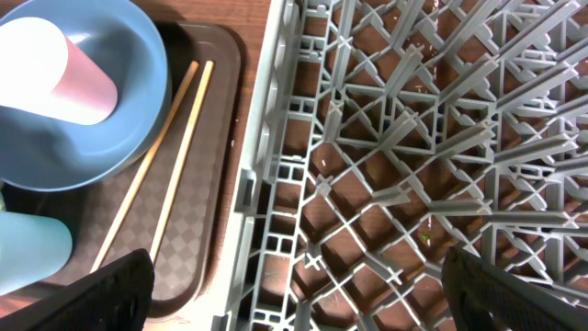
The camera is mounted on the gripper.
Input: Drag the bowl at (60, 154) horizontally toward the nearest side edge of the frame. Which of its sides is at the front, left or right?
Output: left
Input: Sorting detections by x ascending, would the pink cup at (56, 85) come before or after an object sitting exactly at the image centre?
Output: before
